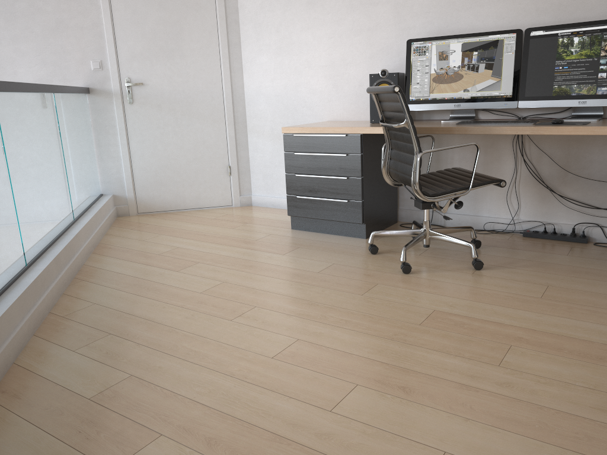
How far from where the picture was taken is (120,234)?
3975 millimetres

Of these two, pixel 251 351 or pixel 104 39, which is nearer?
pixel 251 351

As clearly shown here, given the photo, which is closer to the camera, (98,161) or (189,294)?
(189,294)

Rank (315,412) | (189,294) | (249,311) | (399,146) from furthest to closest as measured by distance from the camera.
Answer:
1. (399,146)
2. (189,294)
3. (249,311)
4. (315,412)

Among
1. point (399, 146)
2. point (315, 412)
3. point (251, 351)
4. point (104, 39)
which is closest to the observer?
point (315, 412)

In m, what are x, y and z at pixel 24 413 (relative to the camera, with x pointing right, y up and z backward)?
(-0.92, -0.61, -1.74)

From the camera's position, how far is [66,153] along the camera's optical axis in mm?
3522

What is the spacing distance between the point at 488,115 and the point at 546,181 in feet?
1.85

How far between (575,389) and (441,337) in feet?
1.73

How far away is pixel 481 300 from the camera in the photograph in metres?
2.46

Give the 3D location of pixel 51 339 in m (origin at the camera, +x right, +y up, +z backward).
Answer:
(-1.08, -0.48, -2.27)

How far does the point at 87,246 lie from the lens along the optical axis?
343 cm

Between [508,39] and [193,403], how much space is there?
9.01ft

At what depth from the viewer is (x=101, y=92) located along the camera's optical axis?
4.34 meters

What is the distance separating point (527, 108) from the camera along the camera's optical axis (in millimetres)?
3298

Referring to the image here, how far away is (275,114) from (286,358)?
281 cm

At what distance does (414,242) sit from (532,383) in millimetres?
1255

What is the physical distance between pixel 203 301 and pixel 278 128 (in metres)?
2.21

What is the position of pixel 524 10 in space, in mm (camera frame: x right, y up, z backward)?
(1335, 1310, -3179)

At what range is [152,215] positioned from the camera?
456 cm

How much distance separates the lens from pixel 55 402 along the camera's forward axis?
1789 mm

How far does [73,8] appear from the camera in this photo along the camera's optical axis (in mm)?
4156

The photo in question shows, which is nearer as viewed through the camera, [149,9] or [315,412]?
[315,412]
